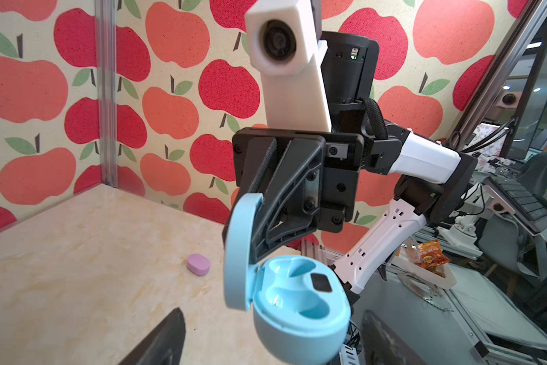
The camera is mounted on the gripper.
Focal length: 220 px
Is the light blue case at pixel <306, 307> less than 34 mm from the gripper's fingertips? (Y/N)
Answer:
Y.
